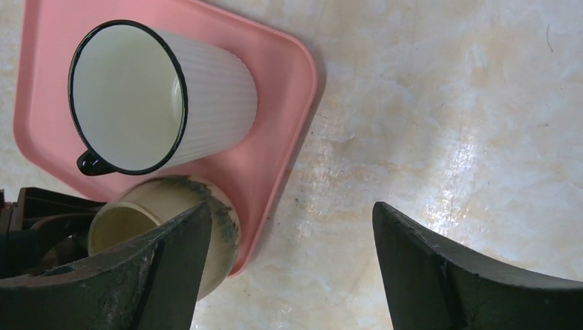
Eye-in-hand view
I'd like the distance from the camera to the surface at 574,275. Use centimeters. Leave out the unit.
21.0
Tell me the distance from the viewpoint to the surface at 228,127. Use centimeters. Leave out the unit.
23.0
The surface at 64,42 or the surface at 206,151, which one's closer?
surface at 206,151
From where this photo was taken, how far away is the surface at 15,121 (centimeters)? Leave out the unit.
36.5
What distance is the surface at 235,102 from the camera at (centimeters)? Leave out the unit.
23.0
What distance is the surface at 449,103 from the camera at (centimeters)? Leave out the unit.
21.7
